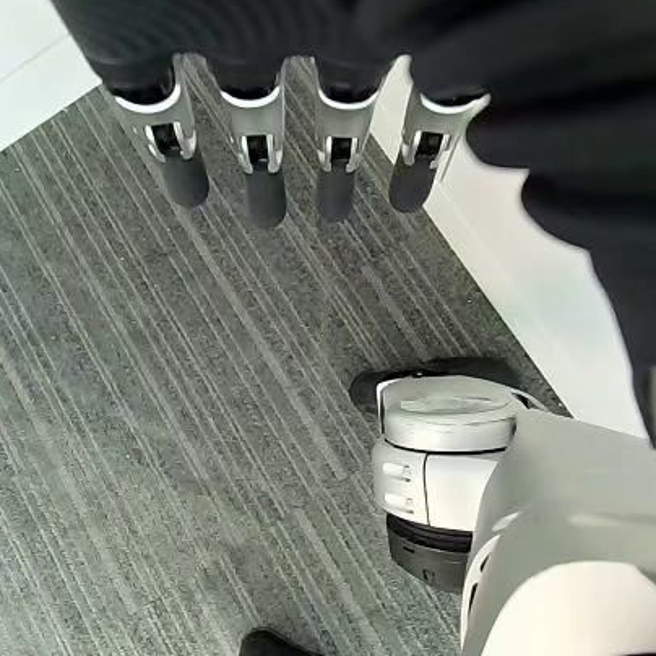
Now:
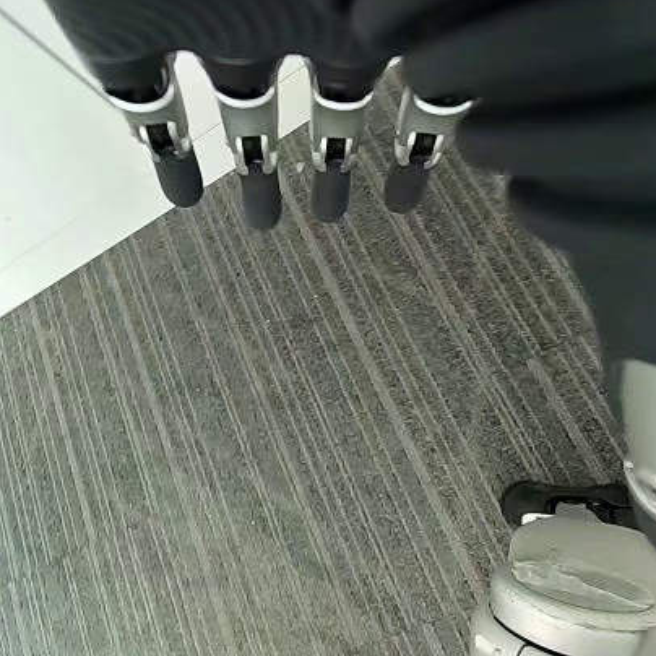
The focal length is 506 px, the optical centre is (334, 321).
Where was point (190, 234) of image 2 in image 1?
[25, 177]
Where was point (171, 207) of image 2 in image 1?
out of view
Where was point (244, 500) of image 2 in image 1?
[116, 438]
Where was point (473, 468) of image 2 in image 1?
[325, 366]
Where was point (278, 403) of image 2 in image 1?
[141, 338]
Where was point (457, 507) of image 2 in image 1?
[314, 403]
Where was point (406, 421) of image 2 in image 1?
[265, 335]
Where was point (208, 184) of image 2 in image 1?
[39, 128]
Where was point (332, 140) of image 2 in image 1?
on the gripper
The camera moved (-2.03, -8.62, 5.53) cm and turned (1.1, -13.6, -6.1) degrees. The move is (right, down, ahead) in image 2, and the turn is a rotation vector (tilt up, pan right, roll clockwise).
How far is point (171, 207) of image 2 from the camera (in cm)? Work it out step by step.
In image 1: out of view, so can't triangulate
Estimated depth ~ 72.0 cm
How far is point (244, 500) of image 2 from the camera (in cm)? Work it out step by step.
In image 1: (116, 438)
Lens distortion: small
Corrected for the turn = (116, 438) rotated by (-1.1, 13.6, 6.1) degrees = (236, 423)
Disparity in y = 423 - 500 = -77 px
Pixels from centre = 423 - 321 = 102 px
Depth = (focal length * move down - pixels from centre * move ahead) / disparity = (506 * (-8.62) - 102 * 5.53) / (-77) = (-4361.72 - 564.06) / (-77) = -4925.78 / (-77) = 64.0 cm
